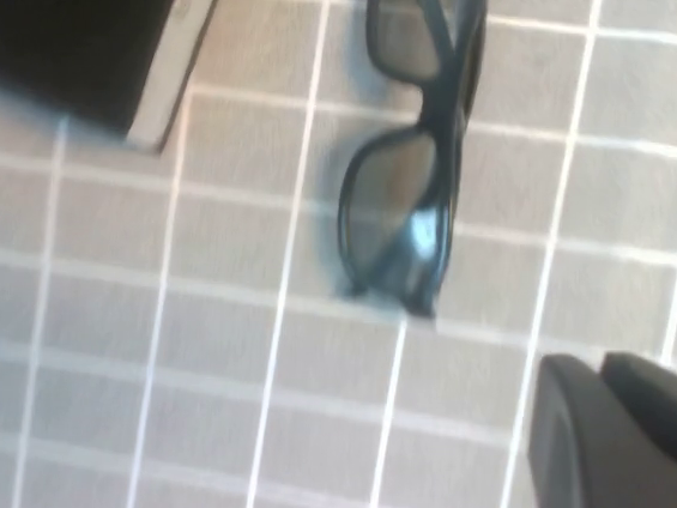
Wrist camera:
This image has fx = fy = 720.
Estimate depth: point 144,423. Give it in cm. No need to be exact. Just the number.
30
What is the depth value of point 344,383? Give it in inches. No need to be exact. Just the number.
11
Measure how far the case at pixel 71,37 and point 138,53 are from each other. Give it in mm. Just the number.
26
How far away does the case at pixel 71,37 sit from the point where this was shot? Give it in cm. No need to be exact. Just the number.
26
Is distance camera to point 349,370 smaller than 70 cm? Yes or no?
yes
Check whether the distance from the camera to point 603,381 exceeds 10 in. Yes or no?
no
